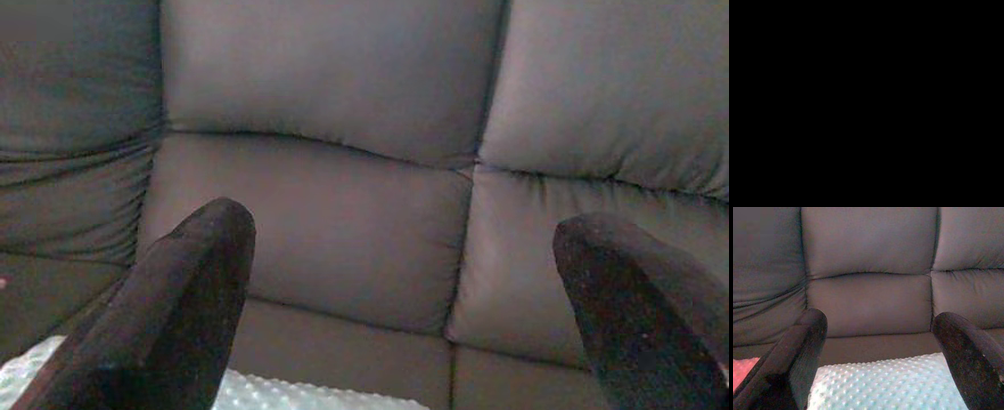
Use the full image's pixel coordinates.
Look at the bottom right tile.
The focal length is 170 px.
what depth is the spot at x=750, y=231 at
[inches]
21.1 inches.
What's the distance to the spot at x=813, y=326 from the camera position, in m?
About 0.079 metres from the camera.
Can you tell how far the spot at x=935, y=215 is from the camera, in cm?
64.2 centimetres from the camera.
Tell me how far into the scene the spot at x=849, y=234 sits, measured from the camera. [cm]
I'd estimate 60.4 centimetres.
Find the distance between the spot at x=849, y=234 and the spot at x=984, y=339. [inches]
Somewhere around 24.2 inches.
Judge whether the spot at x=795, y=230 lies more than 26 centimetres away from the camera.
Yes.
